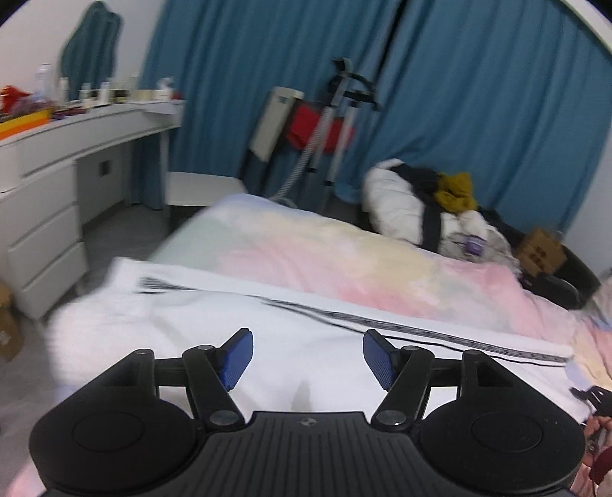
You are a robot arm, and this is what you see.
Question: Please determine how far apart the pastel bedspread at (344, 260) and the blue curtain at (478, 96) are. Report lengths in metres. Round it.
Answer: 1.5 m

Question: What depth does the camera see the pastel bedspread at (344, 260) at? Report lengths in metres. Round it.
Answer: 0.6 m

Question: Pixel (520, 366) or the blue curtain at (478, 96): which one is farther away from the camera?
Answer: the blue curtain at (478, 96)

Question: Distance of pixel (158, 93) from camera < 3 m?
Answer: yes

Question: How far off is pixel (185, 84) from whoever took this picture? Report lengths in metres. Round it.
Answer: 1.3 m

